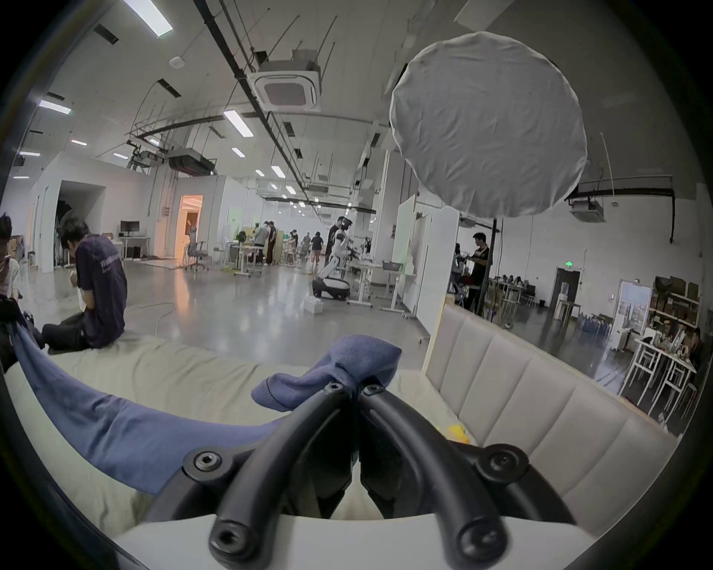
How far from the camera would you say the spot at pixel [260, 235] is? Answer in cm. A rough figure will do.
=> Approximately 575 cm.
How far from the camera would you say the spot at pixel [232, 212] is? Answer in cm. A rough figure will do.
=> Approximately 582 cm.
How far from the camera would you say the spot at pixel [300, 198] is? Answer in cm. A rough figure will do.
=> Approximately 672 cm.
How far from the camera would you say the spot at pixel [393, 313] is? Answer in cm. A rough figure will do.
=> Approximately 357 cm.
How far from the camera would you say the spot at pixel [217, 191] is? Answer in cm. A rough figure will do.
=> Approximately 528 cm.
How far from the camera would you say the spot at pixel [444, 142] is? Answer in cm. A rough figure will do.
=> Approximately 68 cm.
